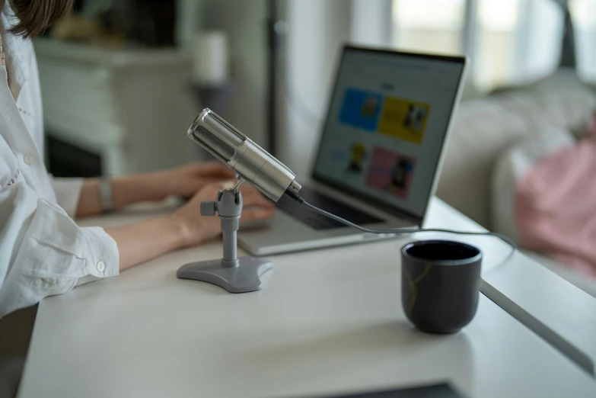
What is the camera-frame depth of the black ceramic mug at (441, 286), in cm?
68.3
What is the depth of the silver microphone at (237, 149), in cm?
77.3
